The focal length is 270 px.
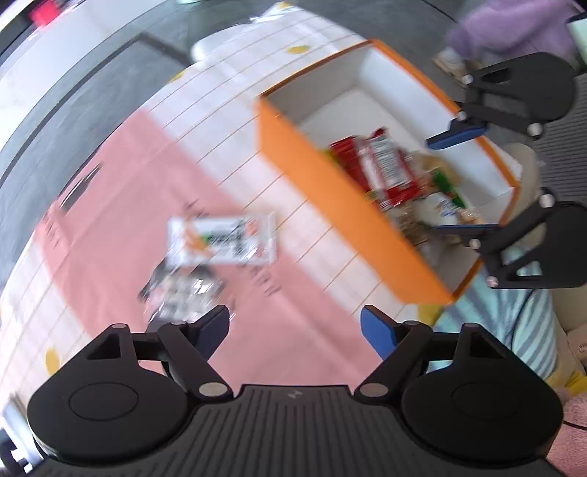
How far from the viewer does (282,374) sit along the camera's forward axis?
0.27 metres

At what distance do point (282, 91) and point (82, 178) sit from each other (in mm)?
300

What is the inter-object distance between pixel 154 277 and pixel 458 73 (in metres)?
1.39

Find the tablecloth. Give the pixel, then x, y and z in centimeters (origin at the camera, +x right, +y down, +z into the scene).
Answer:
(121,206), at (-21.8, -4.9, 29.4)

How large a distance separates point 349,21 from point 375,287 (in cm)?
124.2

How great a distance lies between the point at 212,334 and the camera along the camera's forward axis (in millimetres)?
110

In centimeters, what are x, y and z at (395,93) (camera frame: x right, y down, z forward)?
(14.4, -21.4, 32.8)

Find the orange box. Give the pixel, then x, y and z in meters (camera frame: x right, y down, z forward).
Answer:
(330, 206), at (0.037, -0.040, 0.278)

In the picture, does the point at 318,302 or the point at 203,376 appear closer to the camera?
the point at 203,376

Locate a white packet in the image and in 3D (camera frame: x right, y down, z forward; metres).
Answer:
(222, 240), at (-0.077, -0.004, 0.287)

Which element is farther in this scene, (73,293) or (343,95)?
(343,95)

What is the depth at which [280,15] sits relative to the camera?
379mm

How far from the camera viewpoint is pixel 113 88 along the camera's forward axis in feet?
2.54

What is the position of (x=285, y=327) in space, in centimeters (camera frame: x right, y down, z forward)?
(-0.9, 8.9, 28.4)

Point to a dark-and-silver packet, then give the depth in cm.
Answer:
(183, 294), 27.3 cm

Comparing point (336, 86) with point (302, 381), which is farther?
point (336, 86)

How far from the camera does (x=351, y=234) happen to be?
28.6 centimetres

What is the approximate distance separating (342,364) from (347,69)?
1.169 feet

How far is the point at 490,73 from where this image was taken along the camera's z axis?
0.13m

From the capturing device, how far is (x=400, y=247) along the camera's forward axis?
0.738 feet

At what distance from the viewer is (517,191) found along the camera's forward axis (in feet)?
0.83
